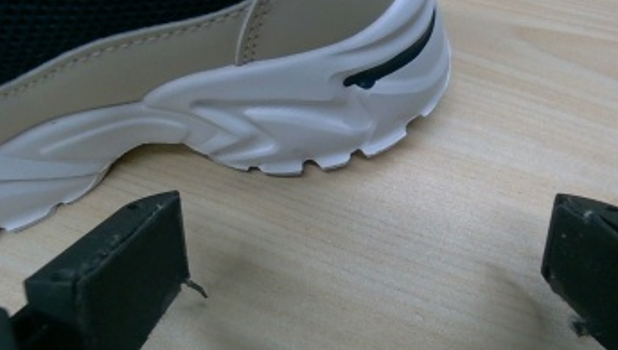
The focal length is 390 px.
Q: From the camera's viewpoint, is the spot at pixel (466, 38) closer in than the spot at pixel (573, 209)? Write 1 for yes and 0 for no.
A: 0
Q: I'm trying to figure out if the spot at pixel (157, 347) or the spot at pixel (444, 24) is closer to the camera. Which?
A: The spot at pixel (157, 347), I think.
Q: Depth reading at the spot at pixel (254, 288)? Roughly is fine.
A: Depth: 11 cm.
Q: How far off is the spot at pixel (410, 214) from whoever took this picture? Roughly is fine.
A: Close to 11 cm.
